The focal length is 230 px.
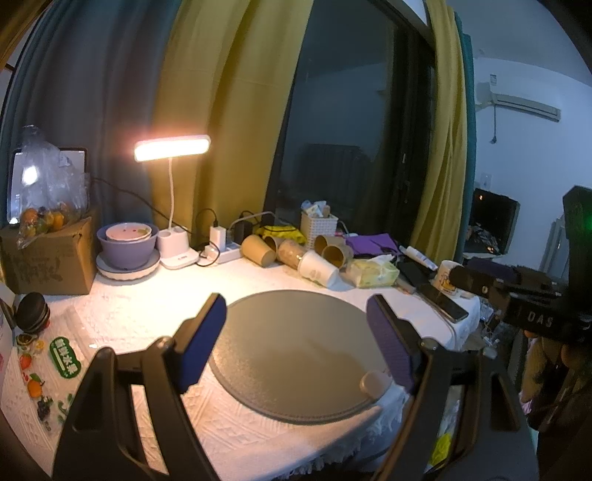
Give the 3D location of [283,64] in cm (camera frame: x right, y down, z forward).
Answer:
(-3.0, -48.6, 48.8)

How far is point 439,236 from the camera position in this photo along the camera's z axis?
1.085 meters

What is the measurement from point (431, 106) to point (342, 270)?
3.828ft

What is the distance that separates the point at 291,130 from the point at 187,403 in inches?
31.76

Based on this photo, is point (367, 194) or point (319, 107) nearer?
point (319, 107)

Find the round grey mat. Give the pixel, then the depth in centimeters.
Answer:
[296,355], 31.4 centimeters

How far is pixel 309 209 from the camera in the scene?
72.4 cm

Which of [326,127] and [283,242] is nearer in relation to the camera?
[283,242]

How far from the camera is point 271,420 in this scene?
203mm

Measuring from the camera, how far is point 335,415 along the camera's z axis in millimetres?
214

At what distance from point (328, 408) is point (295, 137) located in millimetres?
793

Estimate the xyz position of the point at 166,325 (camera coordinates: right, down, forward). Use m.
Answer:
(-0.216, 0.144, 0.319)

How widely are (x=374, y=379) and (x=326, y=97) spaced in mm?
956

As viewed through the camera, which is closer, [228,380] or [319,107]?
[228,380]

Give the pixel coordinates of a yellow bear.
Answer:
[446,278]

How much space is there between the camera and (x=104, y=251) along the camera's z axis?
37.7cm

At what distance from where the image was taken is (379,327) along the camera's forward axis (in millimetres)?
97

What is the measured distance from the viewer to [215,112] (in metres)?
0.509

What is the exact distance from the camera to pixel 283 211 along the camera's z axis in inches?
33.49
